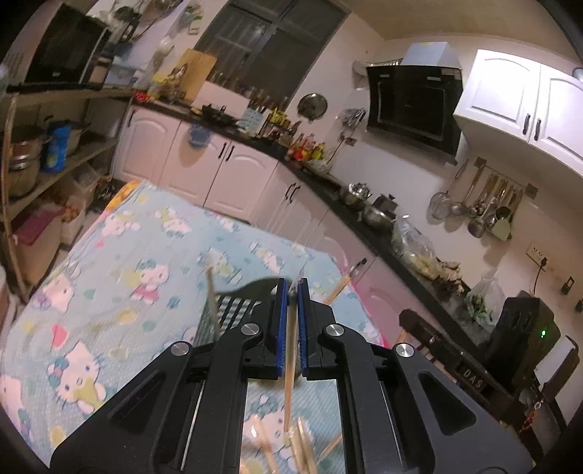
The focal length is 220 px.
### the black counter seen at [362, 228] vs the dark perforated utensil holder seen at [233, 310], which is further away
The black counter.

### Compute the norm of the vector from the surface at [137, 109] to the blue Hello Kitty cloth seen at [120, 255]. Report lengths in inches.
53.9 in.

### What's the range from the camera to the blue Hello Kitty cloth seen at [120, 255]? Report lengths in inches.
13.3 in.

